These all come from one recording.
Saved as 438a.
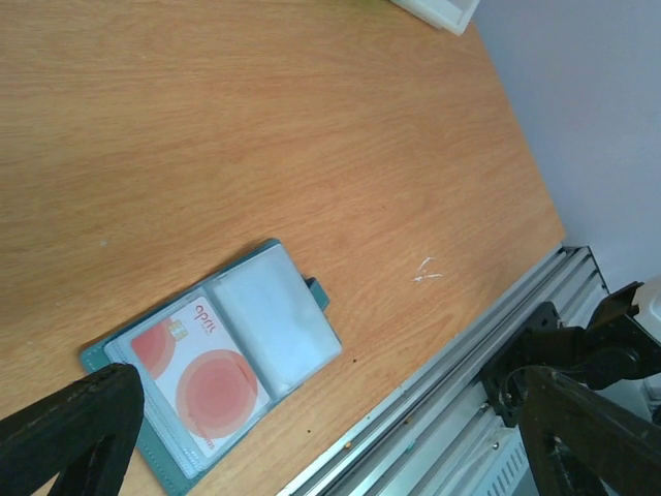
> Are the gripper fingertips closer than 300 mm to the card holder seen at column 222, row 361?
yes
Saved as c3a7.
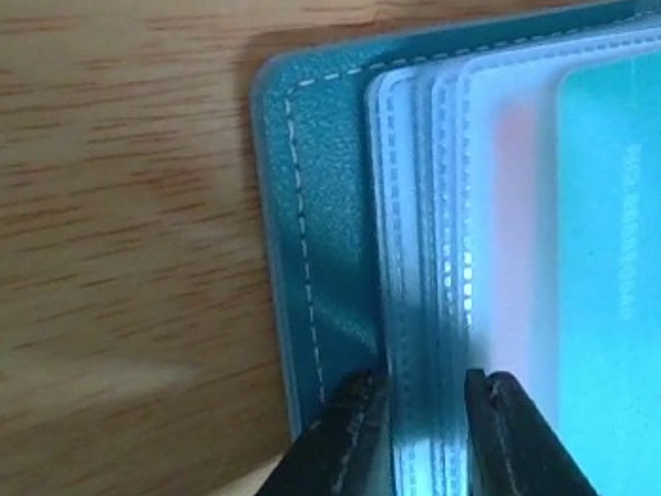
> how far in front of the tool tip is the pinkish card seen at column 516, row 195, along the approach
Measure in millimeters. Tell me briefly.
Something like 8 mm.
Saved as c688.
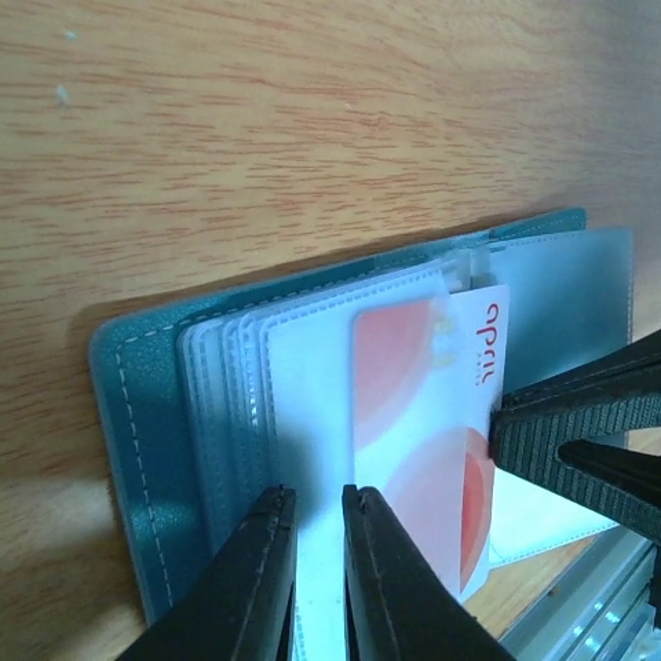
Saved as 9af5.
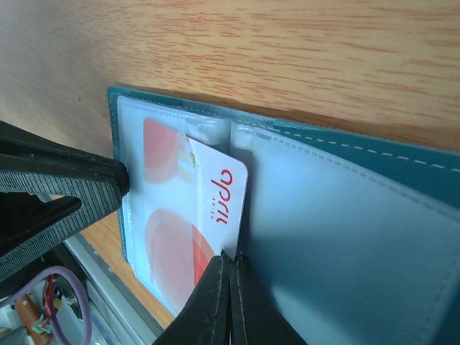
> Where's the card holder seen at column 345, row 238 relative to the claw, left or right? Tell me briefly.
My answer: right.
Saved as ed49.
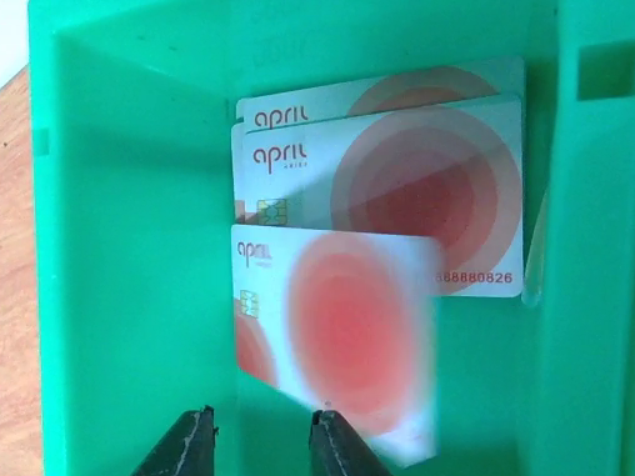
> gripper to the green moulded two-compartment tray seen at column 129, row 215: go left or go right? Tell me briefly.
left
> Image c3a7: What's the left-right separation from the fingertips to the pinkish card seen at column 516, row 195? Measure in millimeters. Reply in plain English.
10 mm right to line up with the pinkish card seen at column 516, row 195.
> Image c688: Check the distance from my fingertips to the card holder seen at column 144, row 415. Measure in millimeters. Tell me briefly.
Close to 36 mm.
